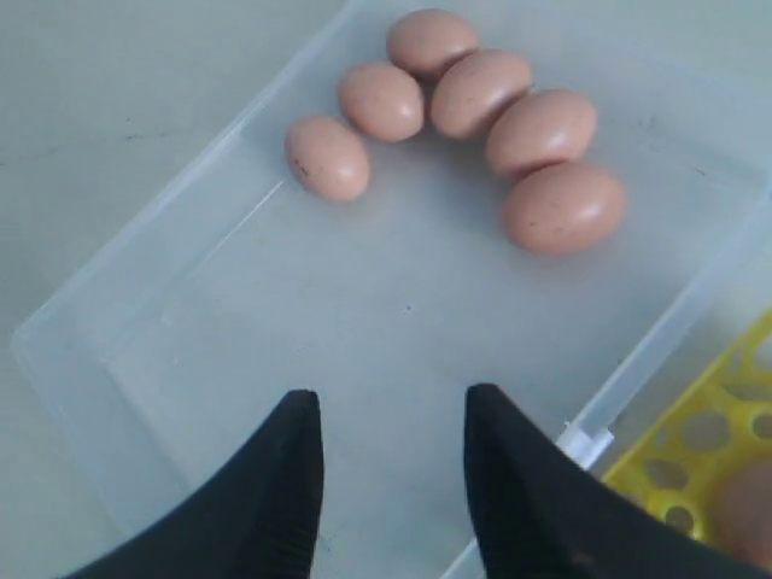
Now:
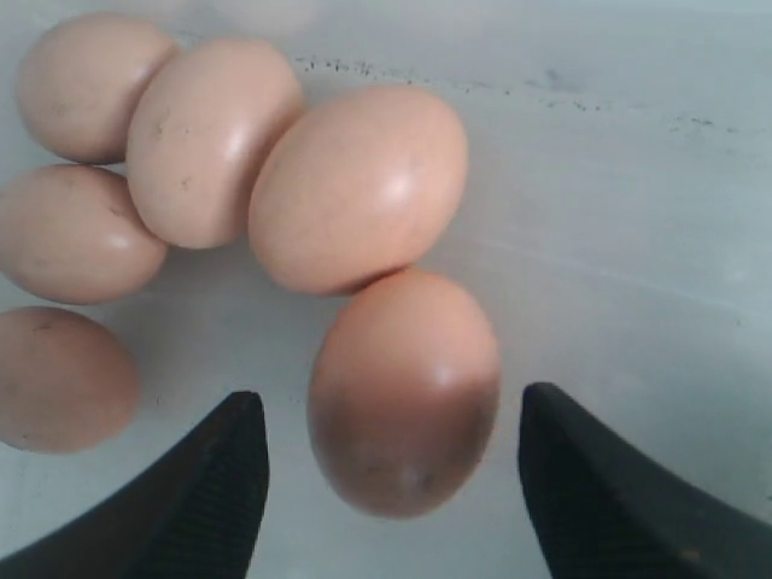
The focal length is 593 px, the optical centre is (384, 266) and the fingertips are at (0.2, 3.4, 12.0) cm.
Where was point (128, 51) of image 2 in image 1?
[459, 38]
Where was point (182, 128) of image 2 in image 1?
[484, 75]
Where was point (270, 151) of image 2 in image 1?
[511, 105]
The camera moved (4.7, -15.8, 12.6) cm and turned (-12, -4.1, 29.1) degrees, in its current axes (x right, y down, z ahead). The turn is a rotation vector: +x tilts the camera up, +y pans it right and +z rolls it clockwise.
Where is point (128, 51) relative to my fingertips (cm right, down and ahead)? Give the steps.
Same point in image 1: (459, 38)
Lens distortion: small
Corrected for the turn = (459, 38) rotated by (12, 4.1, -29.1) degrees = (343, -136)
Disparity in x = 343 - 128 = 215 px
Pixels from centre = 343 - 384 = -41 px
Depth = (focal length * move right - pixels from centre * move ahead) / disparity = (593 * 4.7 - (-41) * 12.6) / 215 = (2787.1 - (-516.6)) / 215 = 3303.7 / 215 = 15.4 cm
Right of the camera = (x - centre x) * depth / focal length = (128 - 384) * 15.4 / 593 = -6.6 cm
Down from the camera = (y - centre y) * depth / focal length = (51 - 266) * 15.4 / 593 = -5.6 cm
From the fingertips = (right, down, depth) - fingertips = (-6.6, -5.6, 15.4) - (0.2, 3.4, 12.0) = (-6.8, -9.0, 3.4) cm
Is that point where the fingertips would close? no
